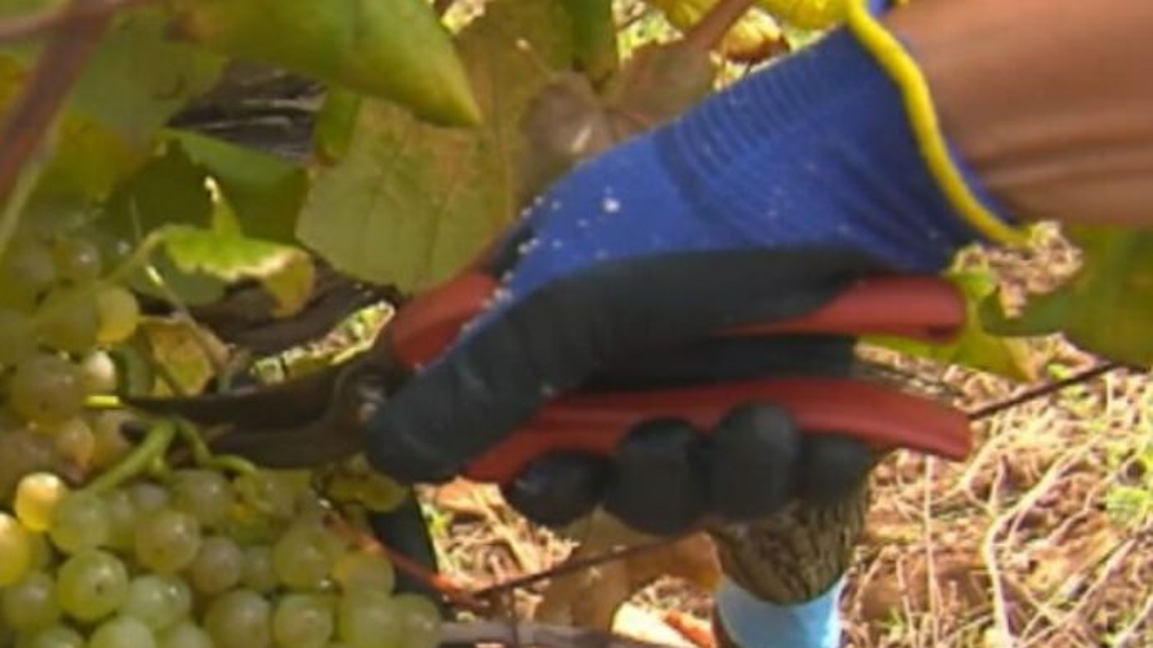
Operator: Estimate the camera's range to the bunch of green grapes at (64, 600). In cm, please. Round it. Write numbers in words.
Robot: Eighty-five centimetres.
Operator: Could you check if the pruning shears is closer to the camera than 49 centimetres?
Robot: No.
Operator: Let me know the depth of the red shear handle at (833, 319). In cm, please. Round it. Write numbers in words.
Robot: Ninety centimetres.
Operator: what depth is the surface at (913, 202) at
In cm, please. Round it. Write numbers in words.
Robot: Ninety-one centimetres.
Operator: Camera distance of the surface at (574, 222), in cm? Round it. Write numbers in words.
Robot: Ninety-one centimetres.
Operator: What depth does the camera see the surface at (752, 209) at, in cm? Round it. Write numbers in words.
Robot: Ninety-one centimetres.
